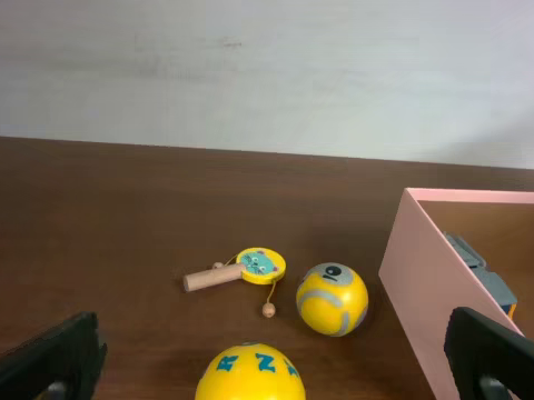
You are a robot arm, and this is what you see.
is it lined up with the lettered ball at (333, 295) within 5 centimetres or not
No
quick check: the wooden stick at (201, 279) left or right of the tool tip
Left
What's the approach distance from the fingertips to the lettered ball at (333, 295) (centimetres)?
14.3 centimetres
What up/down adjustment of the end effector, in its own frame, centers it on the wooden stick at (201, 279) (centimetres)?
Down 13.4 centimetres
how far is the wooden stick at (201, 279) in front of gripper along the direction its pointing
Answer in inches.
7.5 inches
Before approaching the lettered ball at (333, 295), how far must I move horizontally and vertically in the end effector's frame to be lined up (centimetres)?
Right 4.2 centimetres and down 11.2 centimetres
